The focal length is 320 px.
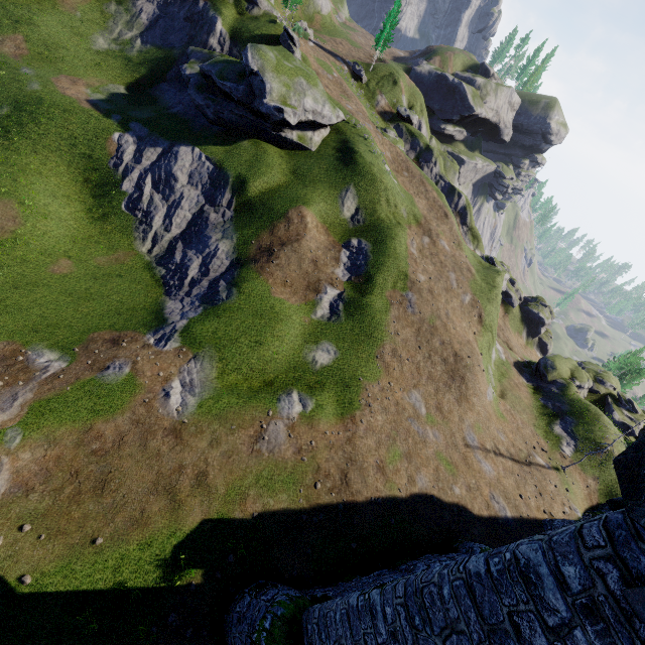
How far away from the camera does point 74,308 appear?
2305cm

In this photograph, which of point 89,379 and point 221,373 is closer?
point 89,379

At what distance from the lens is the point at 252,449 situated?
58.2 ft

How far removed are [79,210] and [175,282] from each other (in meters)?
11.9

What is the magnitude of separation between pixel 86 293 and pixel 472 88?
7390 cm

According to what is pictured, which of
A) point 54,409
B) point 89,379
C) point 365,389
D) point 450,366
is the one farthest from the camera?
point 450,366

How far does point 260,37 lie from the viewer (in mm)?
39656

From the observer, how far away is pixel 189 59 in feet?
126

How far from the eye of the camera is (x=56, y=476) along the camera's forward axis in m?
14.3

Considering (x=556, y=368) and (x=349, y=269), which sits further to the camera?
(x=556, y=368)

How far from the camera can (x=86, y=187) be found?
30.6 metres

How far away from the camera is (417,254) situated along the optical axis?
3462 cm

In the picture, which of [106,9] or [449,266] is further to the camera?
[106,9]

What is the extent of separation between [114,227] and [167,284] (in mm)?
8692

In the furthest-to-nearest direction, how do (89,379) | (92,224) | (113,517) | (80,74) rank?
(80,74), (92,224), (89,379), (113,517)

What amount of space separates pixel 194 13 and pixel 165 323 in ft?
139

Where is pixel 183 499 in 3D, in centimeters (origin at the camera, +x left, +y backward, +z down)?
(651, -1516, 831)

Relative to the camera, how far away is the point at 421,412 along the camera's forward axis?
79.2 feet

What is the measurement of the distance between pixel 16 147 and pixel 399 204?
36905 mm

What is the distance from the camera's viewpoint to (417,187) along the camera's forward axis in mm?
42469

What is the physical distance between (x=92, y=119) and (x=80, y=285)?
726 inches

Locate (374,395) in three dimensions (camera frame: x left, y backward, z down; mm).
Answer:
(-3742, -23250, 5268)

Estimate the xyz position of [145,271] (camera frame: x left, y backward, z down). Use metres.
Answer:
(15.49, -28.25, -4.46)
